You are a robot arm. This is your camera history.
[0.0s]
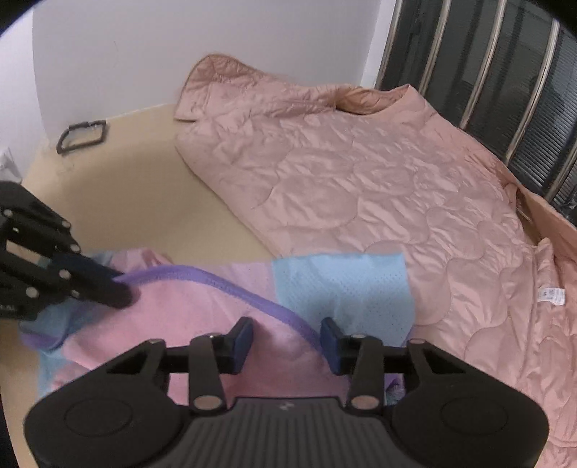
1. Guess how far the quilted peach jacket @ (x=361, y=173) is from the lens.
approximately 320mm
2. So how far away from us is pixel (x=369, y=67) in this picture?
approximately 674mm
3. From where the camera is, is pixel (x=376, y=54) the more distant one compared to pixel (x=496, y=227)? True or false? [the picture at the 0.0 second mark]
true
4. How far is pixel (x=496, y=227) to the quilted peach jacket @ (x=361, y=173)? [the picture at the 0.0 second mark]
approximately 219mm
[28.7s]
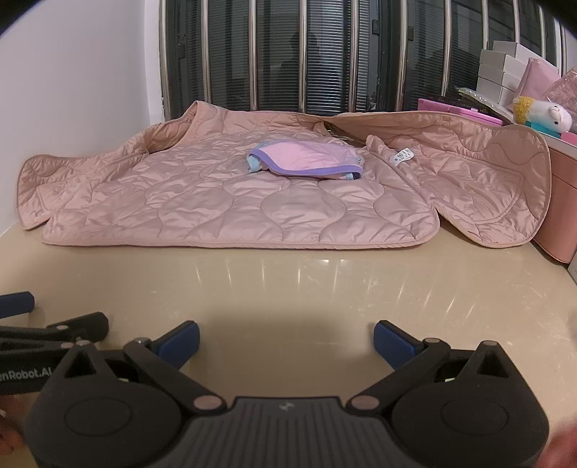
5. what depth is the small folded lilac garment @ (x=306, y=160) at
approximately 343mm
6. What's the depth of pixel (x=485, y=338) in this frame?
approximately 148mm
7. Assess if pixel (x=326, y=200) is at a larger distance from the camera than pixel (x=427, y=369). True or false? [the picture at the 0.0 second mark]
true
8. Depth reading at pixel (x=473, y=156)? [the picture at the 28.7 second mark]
approximately 362mm
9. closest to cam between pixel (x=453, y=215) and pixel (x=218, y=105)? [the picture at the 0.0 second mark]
pixel (x=453, y=215)
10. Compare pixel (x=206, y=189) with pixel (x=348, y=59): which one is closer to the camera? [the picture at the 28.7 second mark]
pixel (x=206, y=189)
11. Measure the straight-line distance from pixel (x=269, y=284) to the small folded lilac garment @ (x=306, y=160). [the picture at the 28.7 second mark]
approximately 215mm
